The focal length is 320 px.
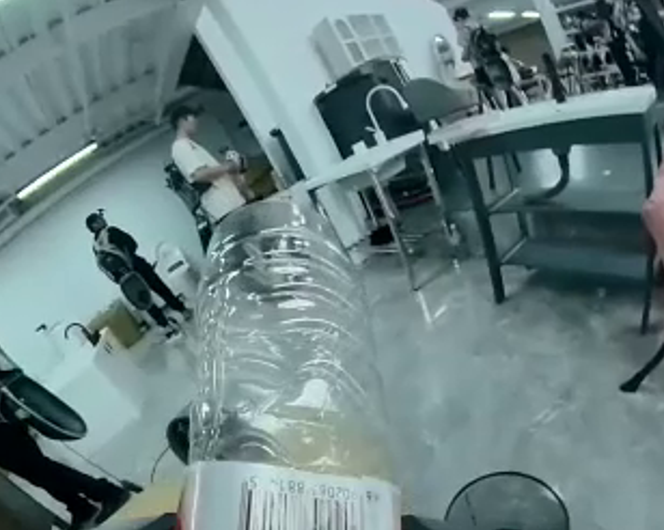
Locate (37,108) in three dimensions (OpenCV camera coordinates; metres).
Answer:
(-2.838, -1.824, 2.577)

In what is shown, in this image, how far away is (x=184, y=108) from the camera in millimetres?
2443

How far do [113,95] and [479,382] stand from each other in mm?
4707

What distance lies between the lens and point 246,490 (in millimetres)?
56

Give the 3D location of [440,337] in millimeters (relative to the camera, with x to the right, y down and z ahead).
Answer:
(509, 314, 1469)

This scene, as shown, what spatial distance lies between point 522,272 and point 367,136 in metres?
1.375

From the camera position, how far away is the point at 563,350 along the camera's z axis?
1084 mm

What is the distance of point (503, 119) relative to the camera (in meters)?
1.165

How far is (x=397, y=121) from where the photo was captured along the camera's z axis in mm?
2249

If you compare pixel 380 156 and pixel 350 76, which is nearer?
pixel 380 156

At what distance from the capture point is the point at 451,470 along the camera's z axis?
83.1 cm

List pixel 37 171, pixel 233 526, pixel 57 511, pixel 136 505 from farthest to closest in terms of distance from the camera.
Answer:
pixel 37 171, pixel 57 511, pixel 136 505, pixel 233 526

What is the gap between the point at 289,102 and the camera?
240.7 cm

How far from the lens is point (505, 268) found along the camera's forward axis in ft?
5.799

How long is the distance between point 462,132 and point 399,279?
120.0 centimetres

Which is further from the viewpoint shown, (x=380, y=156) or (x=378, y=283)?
(x=378, y=283)

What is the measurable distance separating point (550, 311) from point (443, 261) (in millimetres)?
903

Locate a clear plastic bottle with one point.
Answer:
[270,378]
